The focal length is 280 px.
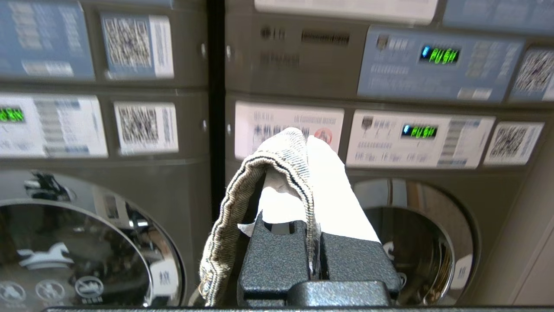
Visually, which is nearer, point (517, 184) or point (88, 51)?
point (88, 51)

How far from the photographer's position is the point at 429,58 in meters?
0.473

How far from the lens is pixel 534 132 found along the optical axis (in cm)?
56.4

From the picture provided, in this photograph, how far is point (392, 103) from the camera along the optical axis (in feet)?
1.634

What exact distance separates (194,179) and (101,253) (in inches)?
10.47

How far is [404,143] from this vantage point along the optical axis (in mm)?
531

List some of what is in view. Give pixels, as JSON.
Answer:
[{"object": "denim garment", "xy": [242, 195]}]

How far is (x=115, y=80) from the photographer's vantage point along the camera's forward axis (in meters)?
0.457

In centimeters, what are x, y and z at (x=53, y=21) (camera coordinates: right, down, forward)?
(-33.0, -19.9, 40.8)

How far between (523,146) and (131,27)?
0.772m

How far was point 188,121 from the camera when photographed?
1.681 feet

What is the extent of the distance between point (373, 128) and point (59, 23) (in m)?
0.530

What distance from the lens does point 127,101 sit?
1.556 feet

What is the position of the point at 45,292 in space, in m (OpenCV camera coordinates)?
(-0.504, 0.296, 0.601)

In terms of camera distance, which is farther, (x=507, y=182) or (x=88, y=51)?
(x=507, y=182)

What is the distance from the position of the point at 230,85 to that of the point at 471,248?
69.3 centimetres

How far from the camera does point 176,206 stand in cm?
57.1
